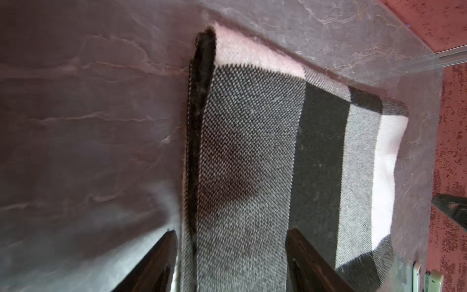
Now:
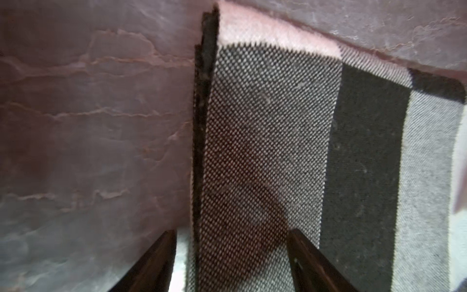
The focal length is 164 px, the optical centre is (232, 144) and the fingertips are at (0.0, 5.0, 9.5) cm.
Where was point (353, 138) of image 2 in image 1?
[312, 140]
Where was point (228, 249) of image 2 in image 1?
[219, 236]
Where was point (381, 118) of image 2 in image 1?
[331, 125]
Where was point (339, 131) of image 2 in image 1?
[303, 135]
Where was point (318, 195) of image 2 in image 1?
[287, 186]
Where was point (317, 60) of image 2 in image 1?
[288, 80]
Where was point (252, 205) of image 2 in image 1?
[238, 198]
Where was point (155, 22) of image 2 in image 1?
[148, 30]
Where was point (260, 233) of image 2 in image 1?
[244, 221]
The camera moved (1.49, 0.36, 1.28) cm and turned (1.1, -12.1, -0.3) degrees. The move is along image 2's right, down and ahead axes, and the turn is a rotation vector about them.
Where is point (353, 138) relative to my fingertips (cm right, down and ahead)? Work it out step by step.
In image 1: (312, 140)
Lens distortion: small
With the camera's turn undone = (312, 140) rotated by (-1.1, 12.1, 0.3) degrees = (361, 143)
Parallax in x = 361 - 353 = 8 px, too small to triangulate
Estimated depth ≈ 10.5 cm
Right of the camera = (x - centre x) · depth / focal length = (353 - 232) · 10.5 / 164 = 7.7 cm
Down from the camera = (y - centre y) · depth / focal length = (138 - 144) · 10.5 / 164 = -0.4 cm
From the fingertips = (right, down, depth) - fingertips = (7.7, -0.4, 10.5) - (0.0, 5.0, 9.5) = (7.7, -5.4, 1.0) cm
Between the fingers? no
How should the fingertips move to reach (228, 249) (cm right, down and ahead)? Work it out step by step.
In image 1: (219, 236)
Lens distortion: small
With the camera's turn undone = (219, 236) rotated by (-1.1, 12.1, 0.3) degrees = (253, 241)
Parallax in x = 253 - 228 = 25 px
Pixels from centre = 253 - 232 = 21 px
Depth = (focal length · move right - pixels from centre · move ahead) / parallax = (164 · 1.49 - 21 · 1.28) / 25 = (244.36 - 26.88) / 25 = 217.48 / 25 = 8.7 cm
Right of the camera ≈ -0.2 cm
Down from the camera ≈ 5.2 cm
From the fingertips = (right, down, depth) - fingertips = (-0.2, 5.2, 8.7) - (0.0, 5.0, 9.5) = (-0.2, 0.2, -0.8) cm
Between the fingers? yes
